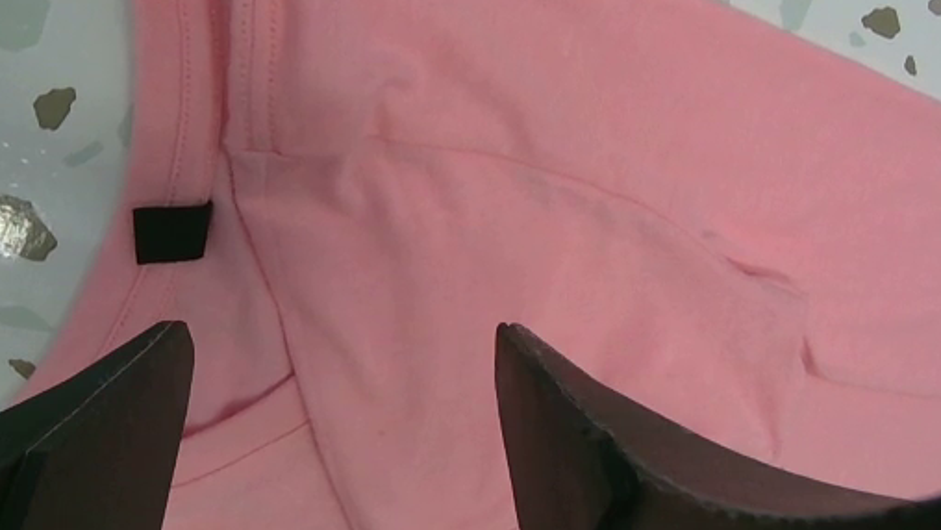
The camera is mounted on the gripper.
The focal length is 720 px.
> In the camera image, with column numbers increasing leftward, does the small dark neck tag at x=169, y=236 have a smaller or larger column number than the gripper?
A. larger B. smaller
A
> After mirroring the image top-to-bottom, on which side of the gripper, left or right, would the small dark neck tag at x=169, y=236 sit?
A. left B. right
A
